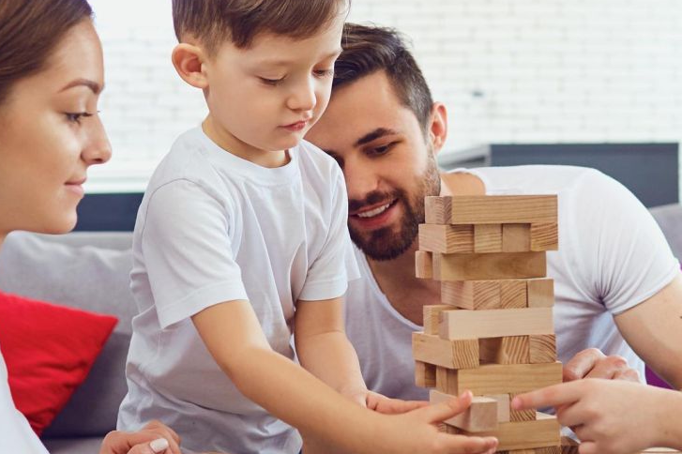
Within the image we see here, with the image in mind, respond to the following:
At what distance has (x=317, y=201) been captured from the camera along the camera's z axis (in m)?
1.79

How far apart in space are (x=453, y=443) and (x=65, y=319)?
205 centimetres

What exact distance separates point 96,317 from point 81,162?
1.88m

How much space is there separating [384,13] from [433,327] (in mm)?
6855

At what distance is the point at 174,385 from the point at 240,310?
345 millimetres

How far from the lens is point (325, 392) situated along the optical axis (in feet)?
4.48

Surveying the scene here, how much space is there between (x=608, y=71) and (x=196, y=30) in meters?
6.82

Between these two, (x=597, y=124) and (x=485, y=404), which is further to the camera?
(x=597, y=124)

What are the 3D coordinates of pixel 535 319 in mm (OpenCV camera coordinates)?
(199, 94, 1271)

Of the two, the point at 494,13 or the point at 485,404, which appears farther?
the point at 494,13

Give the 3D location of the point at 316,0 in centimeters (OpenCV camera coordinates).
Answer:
(-3, -29, 159)

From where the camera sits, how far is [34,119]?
48.5 inches

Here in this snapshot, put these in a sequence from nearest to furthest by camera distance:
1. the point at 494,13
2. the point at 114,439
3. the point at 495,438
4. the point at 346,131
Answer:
the point at 495,438, the point at 114,439, the point at 346,131, the point at 494,13

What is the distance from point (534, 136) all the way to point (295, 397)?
6927mm

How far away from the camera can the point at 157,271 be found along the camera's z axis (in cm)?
156

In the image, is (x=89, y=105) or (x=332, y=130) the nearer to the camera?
(x=89, y=105)

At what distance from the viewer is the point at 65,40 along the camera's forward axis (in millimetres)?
1253

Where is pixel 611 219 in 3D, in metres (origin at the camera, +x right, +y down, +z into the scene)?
(0.46, -0.01, 2.12)

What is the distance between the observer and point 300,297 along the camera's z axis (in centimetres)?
180

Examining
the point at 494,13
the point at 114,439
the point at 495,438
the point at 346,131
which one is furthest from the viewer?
the point at 494,13

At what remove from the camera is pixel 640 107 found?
8209 mm

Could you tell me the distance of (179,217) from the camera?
5.08 feet

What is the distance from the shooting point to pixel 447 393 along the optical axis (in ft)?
4.21
